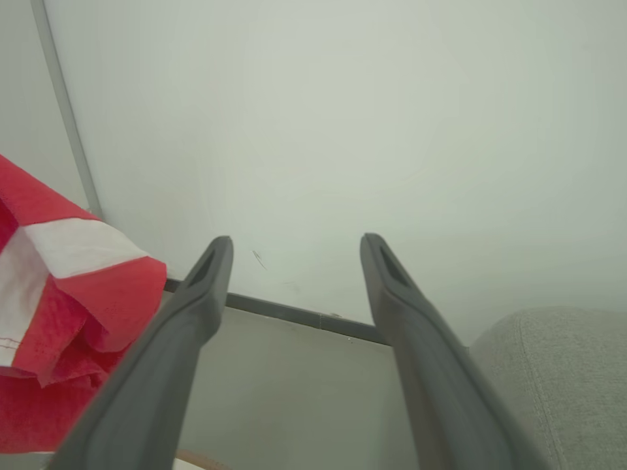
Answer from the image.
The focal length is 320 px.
Can you tell me which is farther away, the spot at pixel 520,59 or the spot at pixel 352,160?
the spot at pixel 352,160
Which sits closer to the camera, the spot at pixel 132,163 or the spot at pixel 289,31, in this frame?
the spot at pixel 289,31
How far off is the spot at pixel 502,297 from whoever took this picture (mm)?
651 millimetres
Using depth, how far is the spot at pixel 284,32 from the spot at pixel 289,31 (mm)?
10 millimetres
